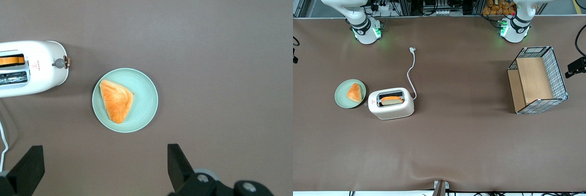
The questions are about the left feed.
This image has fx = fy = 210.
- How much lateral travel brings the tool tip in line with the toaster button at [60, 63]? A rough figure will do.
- left by 14 cm
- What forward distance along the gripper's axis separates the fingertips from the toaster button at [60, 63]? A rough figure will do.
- about 36 cm
